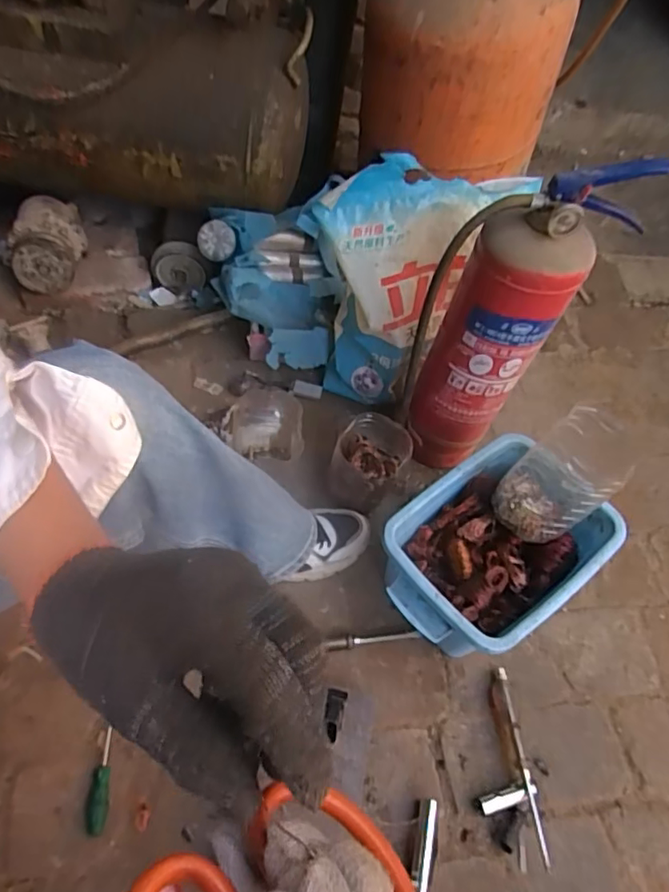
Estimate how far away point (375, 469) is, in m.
0.79
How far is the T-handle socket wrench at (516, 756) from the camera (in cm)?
68.9
